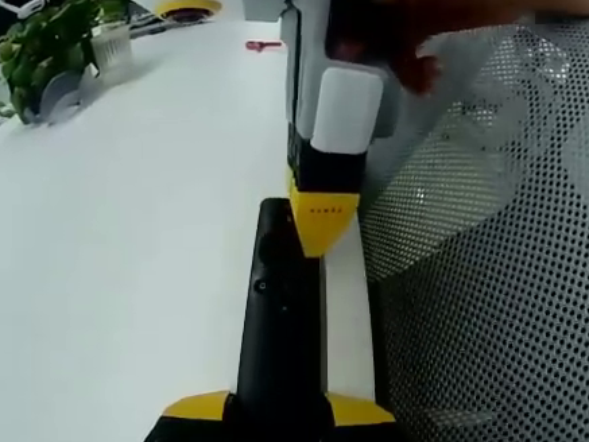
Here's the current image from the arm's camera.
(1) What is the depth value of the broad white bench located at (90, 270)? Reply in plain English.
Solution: The broad white bench located at (90, 270) sits 16.5 cm from the camera.
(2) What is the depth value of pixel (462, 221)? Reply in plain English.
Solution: Pixel (462, 221) sits 14.2 cm from the camera.
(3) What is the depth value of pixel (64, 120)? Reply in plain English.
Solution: Pixel (64, 120) sits 36.9 cm from the camera.
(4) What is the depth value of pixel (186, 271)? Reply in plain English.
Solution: Pixel (186, 271) sits 16.8 cm from the camera.
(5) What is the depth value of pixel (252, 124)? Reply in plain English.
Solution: Pixel (252, 124) sits 29.7 cm from the camera.
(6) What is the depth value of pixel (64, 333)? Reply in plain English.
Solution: Pixel (64, 333) sits 13.0 cm from the camera.
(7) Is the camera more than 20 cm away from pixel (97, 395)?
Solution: No
